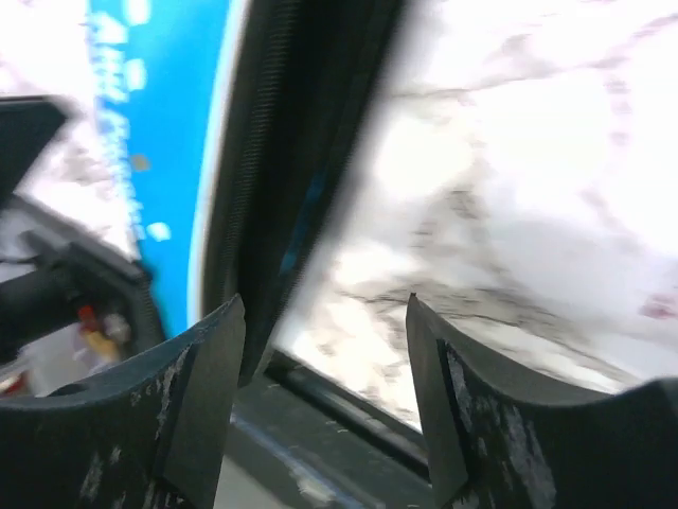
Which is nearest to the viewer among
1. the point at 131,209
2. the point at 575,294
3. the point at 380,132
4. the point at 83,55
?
the point at 575,294

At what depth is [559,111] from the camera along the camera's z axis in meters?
0.124

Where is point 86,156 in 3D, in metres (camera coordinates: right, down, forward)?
(-0.194, -0.076, 0.313)

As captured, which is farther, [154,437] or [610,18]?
[610,18]

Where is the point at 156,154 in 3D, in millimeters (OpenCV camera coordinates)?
(-80, -44, 178)

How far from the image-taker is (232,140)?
13.7 cm

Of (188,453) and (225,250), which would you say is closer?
(188,453)

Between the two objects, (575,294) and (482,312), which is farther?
(482,312)

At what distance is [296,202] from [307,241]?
0.026 meters

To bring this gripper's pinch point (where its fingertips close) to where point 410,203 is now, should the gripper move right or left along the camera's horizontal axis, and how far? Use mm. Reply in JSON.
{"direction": "right", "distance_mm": 33}

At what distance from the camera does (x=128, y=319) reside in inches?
14.43

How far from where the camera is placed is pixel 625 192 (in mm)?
121

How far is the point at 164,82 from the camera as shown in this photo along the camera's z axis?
0.517ft

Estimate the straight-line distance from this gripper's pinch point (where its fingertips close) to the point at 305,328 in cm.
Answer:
8.8

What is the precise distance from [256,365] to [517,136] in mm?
173

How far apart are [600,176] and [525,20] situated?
0.167ft

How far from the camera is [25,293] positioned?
37.6cm

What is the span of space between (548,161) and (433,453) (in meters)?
0.094

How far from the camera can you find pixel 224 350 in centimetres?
12.4

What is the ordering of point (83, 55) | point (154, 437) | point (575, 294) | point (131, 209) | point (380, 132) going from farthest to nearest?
point (83, 55) → point (131, 209) → point (380, 132) → point (575, 294) → point (154, 437)

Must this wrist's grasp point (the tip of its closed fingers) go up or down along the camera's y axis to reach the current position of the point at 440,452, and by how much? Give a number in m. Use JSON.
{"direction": "down", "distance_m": 0.029}

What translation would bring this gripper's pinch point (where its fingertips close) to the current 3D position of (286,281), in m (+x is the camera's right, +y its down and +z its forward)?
(-0.021, -0.008, 0.052)

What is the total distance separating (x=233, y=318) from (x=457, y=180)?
0.092m

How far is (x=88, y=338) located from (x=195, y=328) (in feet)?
1.389

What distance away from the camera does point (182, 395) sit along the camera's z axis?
0.303ft

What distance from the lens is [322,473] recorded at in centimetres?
27.9

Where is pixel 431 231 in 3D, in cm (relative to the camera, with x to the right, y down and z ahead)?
(3.5, -1.0, 16.4)
